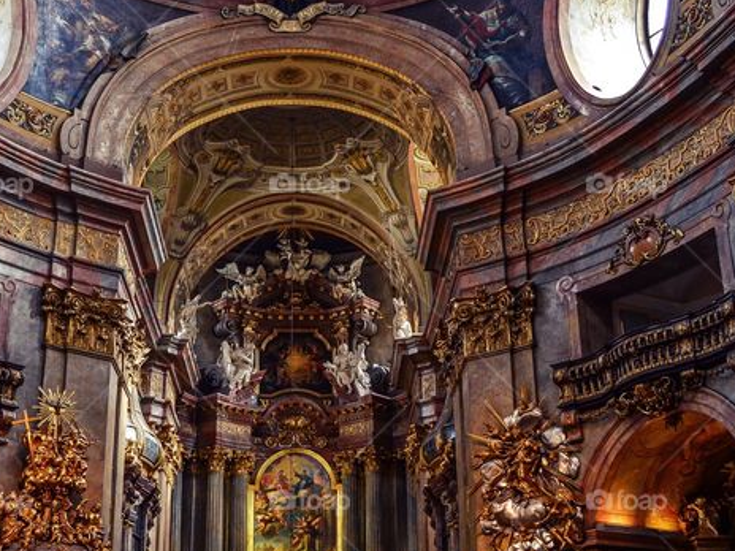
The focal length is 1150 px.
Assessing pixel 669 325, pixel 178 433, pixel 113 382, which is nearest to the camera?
pixel 669 325

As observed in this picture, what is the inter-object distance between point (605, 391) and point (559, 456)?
1093 mm

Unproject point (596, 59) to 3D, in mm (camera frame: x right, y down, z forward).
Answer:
(3734, -3549, 19095)

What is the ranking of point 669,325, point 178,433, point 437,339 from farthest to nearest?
point 178,433 > point 437,339 > point 669,325

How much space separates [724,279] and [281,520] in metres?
18.5

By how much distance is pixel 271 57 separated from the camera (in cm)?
2205

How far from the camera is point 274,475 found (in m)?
31.3

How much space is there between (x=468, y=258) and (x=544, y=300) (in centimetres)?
170

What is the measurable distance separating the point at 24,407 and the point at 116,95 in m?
6.05

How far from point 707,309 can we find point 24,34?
11.7 metres

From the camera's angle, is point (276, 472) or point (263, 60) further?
point (276, 472)

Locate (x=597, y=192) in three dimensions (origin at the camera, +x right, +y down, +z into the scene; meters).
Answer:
(3.44, -1.26, 17.57)

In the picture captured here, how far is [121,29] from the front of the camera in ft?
67.6

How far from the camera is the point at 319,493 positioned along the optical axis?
31155 mm

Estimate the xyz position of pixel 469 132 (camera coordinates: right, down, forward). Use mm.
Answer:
(1740, -2462, 19875)

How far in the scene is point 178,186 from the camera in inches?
1105

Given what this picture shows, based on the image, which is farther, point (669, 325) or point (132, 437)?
point (132, 437)

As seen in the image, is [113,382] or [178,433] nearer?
[113,382]

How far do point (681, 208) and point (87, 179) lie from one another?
360 inches

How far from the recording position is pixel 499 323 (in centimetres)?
1821

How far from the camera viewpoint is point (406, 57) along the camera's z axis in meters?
21.3

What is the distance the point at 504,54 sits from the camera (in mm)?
20057

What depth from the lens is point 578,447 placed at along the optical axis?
1669cm
